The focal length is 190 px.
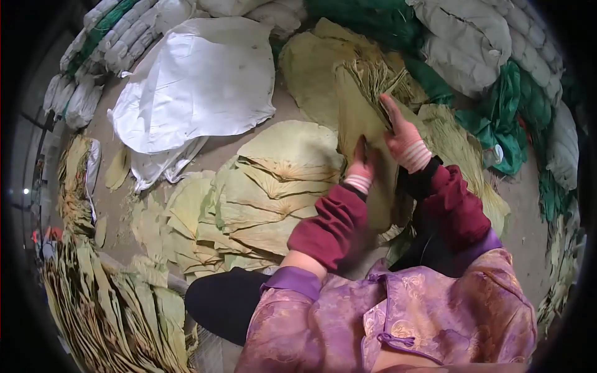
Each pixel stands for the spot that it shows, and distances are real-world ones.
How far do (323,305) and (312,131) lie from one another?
0.66 meters

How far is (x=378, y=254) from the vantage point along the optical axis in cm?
66.8

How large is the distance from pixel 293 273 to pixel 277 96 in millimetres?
790

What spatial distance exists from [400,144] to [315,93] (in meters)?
0.60

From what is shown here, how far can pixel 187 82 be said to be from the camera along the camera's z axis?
29.85 inches

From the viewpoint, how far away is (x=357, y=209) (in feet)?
1.16

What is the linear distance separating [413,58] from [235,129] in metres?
1.09

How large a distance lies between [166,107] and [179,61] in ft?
0.91

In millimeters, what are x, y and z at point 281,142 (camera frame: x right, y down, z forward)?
(-85, -168, 756)

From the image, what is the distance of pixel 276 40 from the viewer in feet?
2.74

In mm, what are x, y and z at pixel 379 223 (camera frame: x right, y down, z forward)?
(209, 107, 482)

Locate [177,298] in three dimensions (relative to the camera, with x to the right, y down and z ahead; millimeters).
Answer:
(-321, 292, 349)

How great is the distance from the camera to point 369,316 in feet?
0.51

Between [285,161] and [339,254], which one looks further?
[285,161]

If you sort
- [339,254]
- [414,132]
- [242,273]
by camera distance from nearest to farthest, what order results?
[414,132] → [339,254] → [242,273]

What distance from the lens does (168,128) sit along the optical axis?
0.75m

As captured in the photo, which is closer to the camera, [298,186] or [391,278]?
[391,278]

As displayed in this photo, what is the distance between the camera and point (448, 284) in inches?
8.13

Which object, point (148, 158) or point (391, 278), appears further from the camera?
point (148, 158)

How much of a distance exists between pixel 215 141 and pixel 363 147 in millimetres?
685

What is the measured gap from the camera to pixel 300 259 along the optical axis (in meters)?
0.33

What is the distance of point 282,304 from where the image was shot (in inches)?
9.50

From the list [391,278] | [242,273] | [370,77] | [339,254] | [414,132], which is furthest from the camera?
[242,273]
